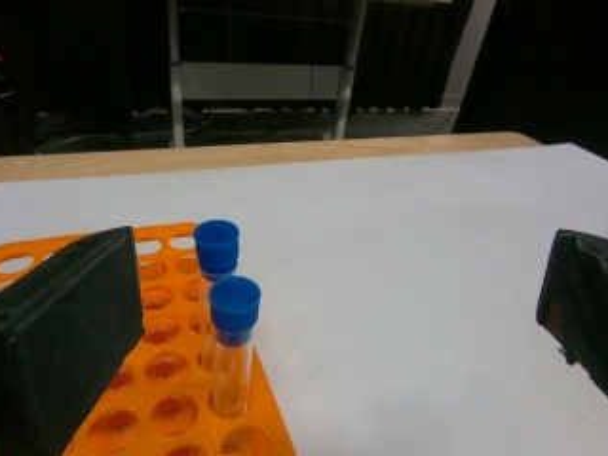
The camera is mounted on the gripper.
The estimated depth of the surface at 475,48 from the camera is 258.2 centimetres.
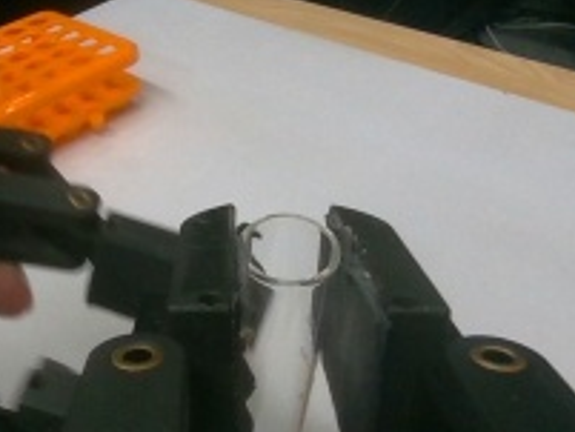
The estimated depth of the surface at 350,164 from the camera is 40.3 centimetres.
